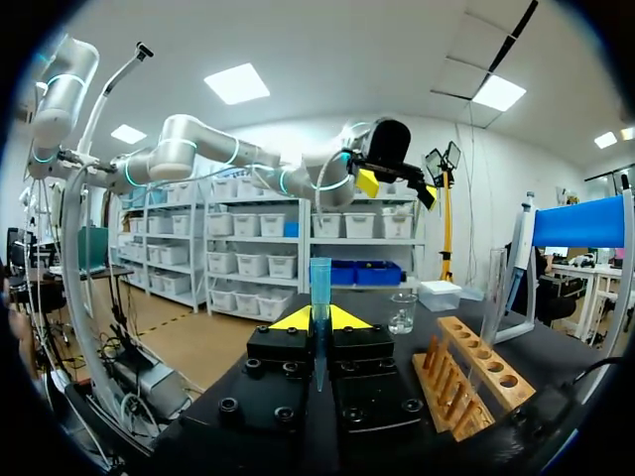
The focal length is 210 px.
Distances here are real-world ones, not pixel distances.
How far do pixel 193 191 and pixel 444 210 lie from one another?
3.06 meters

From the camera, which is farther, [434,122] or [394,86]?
[434,122]

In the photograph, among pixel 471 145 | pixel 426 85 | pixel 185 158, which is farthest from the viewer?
pixel 471 145

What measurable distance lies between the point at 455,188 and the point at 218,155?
2.66 meters

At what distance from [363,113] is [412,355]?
2.86m

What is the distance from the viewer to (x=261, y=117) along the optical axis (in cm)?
256.9

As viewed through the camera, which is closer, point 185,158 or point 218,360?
point 185,158

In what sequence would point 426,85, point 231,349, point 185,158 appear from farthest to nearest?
point 426,85
point 231,349
point 185,158

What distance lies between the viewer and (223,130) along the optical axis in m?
2.80

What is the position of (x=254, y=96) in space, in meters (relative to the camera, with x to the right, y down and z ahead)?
(-0.795, -1.609, 2.016)

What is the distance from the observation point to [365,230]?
1.91 metres

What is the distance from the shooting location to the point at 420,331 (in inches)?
16.08

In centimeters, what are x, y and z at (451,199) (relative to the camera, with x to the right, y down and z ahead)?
(163.9, -41.0, 225.0)

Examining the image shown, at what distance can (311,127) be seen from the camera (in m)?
2.56

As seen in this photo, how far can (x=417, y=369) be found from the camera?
0.840 ft

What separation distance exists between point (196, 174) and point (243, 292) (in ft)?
5.17

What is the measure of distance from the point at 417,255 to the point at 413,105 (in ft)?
6.14

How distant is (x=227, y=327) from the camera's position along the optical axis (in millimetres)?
1865

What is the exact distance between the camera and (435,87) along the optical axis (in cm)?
168.1

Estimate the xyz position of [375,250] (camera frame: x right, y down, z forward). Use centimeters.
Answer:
(63.0, 21.0, 239.1)

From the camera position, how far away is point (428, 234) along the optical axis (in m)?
2.28

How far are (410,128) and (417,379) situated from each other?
2849 mm

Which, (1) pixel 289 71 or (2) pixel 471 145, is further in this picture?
(2) pixel 471 145
